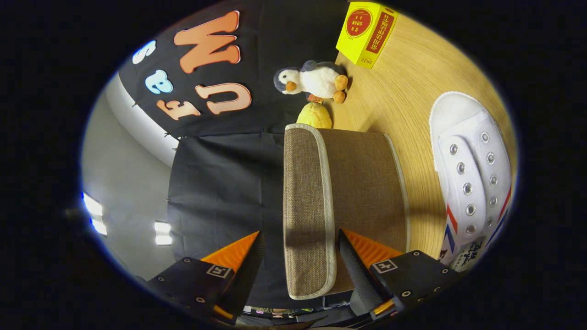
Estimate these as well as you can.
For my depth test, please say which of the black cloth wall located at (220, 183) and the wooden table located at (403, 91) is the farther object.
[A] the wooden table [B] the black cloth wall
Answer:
B
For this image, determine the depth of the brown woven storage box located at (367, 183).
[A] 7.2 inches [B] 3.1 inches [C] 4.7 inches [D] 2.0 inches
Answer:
A
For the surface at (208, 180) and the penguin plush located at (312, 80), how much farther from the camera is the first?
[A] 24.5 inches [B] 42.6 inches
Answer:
A
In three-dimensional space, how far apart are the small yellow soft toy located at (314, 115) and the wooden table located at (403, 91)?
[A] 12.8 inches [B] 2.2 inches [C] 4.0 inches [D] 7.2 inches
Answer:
A
